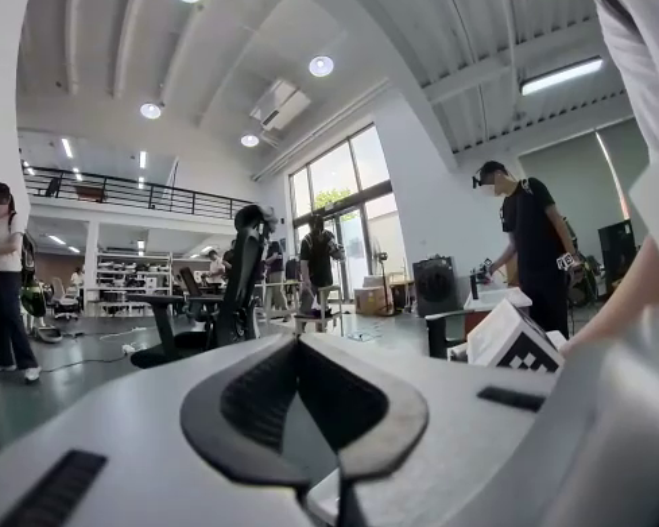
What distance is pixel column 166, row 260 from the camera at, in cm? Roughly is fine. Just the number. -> 457
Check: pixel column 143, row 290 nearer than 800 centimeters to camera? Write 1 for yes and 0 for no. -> 1
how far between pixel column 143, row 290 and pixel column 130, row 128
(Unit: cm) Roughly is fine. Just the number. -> 479
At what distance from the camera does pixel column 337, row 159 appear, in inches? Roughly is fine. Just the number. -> 213
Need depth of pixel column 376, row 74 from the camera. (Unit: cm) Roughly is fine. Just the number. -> 363
